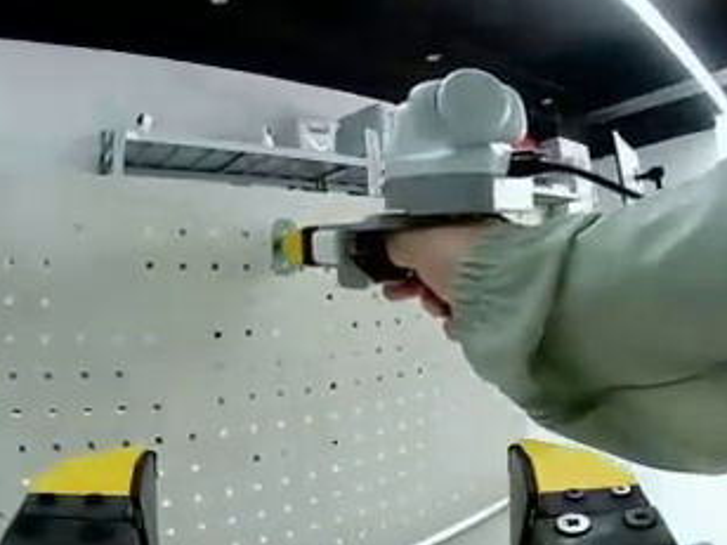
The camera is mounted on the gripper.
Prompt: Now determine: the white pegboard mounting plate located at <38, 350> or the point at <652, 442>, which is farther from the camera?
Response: the white pegboard mounting plate located at <38, 350>

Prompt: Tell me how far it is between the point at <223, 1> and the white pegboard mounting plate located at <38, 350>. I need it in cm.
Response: around 273.7 cm

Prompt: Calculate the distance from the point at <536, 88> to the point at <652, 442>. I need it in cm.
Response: around 452.3 cm

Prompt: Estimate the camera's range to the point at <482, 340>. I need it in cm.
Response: around 21.4 cm

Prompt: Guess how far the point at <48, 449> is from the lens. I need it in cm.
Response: around 27.8 cm

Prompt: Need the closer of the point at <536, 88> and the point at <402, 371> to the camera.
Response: the point at <402, 371>

